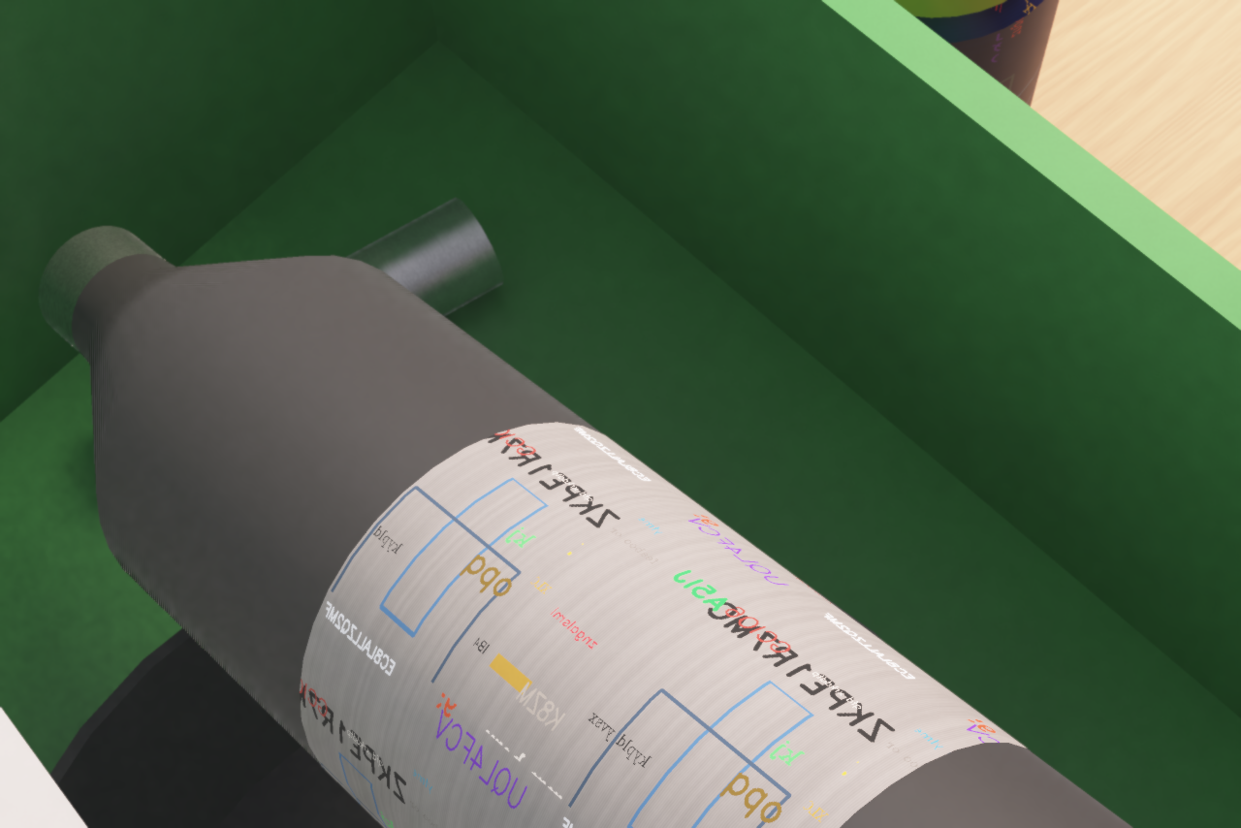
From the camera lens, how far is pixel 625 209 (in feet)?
2.219

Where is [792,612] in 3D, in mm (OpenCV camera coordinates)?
(31, 35, 426)

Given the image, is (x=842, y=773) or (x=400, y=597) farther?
(x=400, y=597)

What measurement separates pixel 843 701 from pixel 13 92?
0.869ft

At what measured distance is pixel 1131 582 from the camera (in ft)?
1.984

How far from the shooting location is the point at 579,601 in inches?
16.75

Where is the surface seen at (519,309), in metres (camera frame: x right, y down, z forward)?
(-0.028, -0.029, 0.665)

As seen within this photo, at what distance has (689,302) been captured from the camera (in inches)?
26.17

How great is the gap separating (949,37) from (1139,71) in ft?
0.459

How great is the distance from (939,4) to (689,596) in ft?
0.658

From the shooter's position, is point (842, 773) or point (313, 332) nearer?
point (842, 773)

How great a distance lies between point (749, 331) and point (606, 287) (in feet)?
0.138

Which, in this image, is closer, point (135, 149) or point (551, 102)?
point (135, 149)

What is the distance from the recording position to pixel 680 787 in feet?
1.303

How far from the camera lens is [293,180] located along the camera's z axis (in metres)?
0.682

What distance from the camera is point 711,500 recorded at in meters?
0.641

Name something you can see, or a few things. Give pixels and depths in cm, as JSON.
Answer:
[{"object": "bottle", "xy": [486, 576], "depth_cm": 43.5}]

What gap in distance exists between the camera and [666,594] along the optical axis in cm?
42.4
